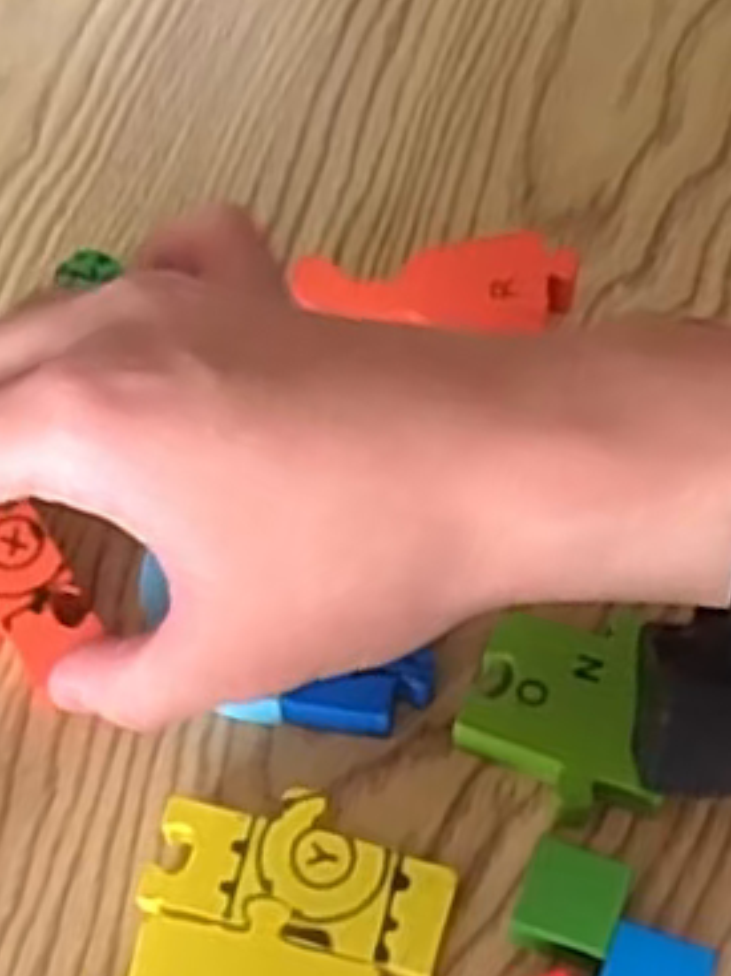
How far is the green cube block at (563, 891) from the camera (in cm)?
31.9
